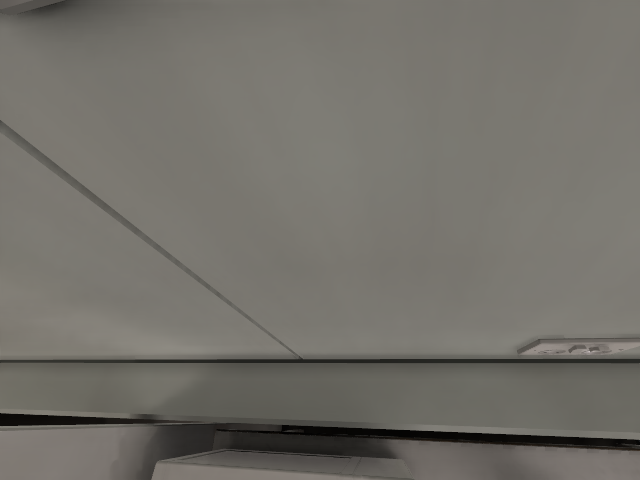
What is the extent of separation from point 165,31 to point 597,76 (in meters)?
0.165

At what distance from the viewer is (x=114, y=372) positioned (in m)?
0.698

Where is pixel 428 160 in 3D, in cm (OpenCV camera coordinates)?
(5.7, -4.2, 14.1)

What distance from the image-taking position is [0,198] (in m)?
0.178

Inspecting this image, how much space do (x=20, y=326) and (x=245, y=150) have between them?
60.3 centimetres

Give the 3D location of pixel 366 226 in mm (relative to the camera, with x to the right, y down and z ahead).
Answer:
(33, -10, 191)

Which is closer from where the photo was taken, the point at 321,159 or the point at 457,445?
the point at 321,159

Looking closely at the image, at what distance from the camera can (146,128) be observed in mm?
130

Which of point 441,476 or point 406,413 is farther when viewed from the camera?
point 441,476

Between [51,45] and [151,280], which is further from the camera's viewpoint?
[151,280]

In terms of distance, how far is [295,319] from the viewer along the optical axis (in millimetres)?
380

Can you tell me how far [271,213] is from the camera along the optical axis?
7.18 inches

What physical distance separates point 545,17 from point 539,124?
0.151 ft

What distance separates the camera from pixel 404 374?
576 millimetres

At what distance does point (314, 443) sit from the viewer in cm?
68.5

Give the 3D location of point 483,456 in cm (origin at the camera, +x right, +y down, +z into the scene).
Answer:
(37.4, 49.5, 61.4)

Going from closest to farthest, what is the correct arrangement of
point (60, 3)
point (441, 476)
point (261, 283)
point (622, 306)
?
point (60, 3) → point (261, 283) → point (622, 306) → point (441, 476)

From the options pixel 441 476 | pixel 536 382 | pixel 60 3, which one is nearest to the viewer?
pixel 60 3

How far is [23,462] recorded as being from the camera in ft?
1.276

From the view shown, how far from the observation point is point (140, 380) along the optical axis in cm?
67.4

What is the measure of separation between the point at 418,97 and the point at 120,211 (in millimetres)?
197

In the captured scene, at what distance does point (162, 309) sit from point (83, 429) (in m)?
0.332

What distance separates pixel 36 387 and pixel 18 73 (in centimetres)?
98.8
